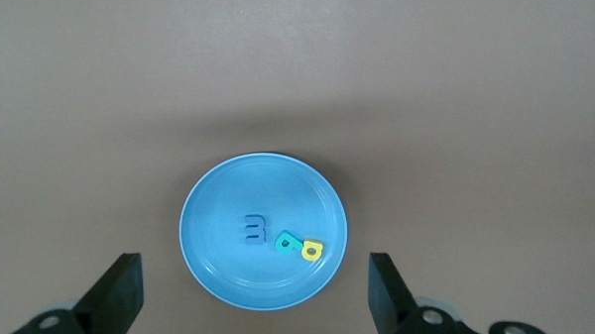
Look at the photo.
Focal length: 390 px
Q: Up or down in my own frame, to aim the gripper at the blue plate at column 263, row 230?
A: down
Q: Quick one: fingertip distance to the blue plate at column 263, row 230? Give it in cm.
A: 31.1
